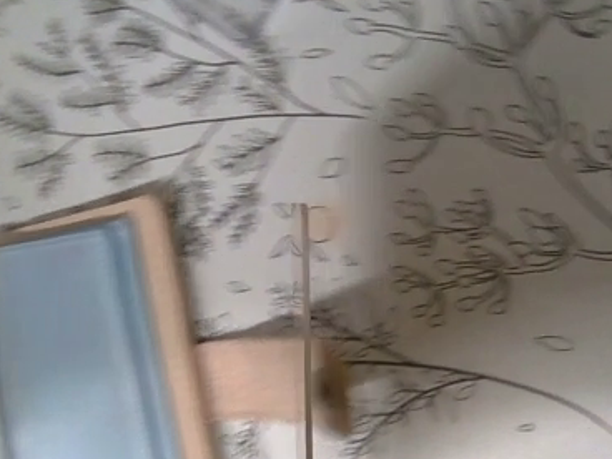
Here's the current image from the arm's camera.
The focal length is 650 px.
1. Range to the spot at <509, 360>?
13.6 centimetres
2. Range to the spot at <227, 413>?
17.0 centimetres
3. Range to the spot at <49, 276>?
18.1 centimetres
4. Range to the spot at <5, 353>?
18.9 centimetres
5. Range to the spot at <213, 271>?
17.0 centimetres
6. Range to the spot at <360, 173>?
14.9 centimetres
